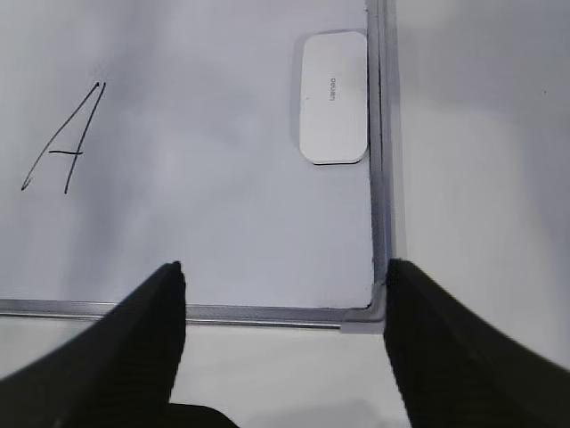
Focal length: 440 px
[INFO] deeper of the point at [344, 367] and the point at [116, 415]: the point at [344, 367]
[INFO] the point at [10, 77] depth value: 53.5 centimeters
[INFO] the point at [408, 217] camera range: 39.8 centimeters
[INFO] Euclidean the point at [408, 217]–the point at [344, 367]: 14.3 centimeters
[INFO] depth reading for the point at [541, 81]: 40.6 centimeters
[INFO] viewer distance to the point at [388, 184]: 40.7 centimeters
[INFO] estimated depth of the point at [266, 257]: 40.8 centimeters
